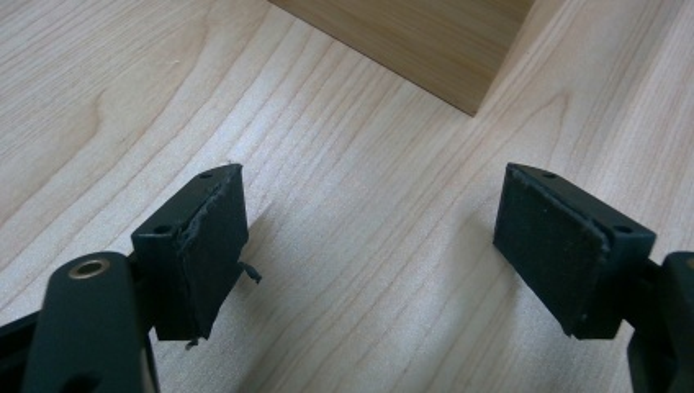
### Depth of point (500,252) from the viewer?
Roughly 10.1 centimetres from the viewpoint.

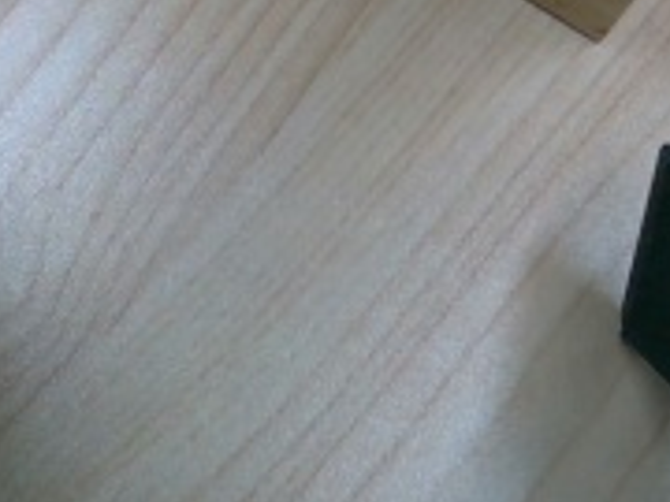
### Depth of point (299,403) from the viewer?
Roughly 9.5 centimetres from the viewpoint.

